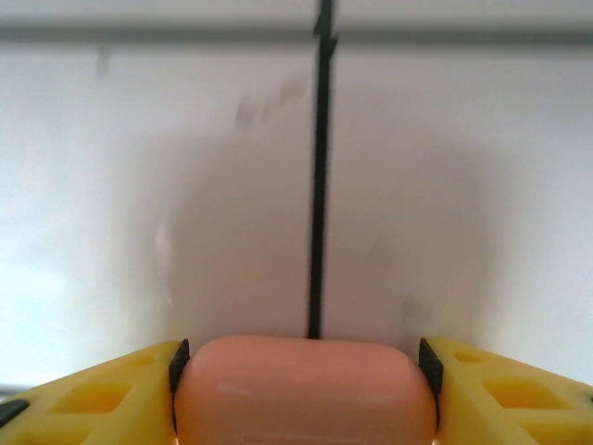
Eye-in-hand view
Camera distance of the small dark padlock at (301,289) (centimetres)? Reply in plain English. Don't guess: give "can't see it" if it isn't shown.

can't see it

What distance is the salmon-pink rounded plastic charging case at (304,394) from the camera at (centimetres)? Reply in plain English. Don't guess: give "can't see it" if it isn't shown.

I'd say 7.5 cm.

